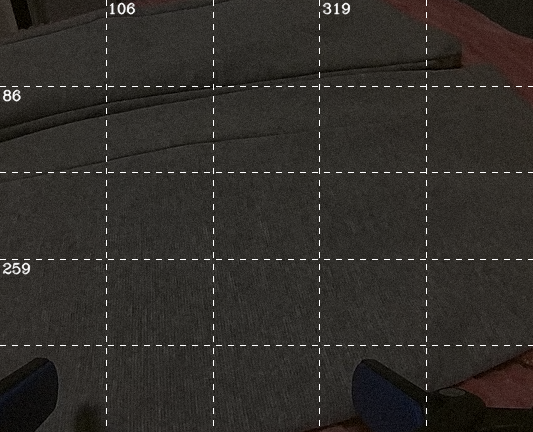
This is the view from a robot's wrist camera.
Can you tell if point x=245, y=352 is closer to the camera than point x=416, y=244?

yes

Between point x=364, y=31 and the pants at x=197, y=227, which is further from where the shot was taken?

point x=364, y=31

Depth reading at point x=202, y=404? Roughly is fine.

164 millimeters

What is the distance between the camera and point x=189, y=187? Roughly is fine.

252 millimeters

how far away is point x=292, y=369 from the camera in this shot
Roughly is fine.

176 millimeters

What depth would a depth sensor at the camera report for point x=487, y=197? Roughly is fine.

250 millimeters

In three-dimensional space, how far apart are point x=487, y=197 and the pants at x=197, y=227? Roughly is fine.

163 millimeters

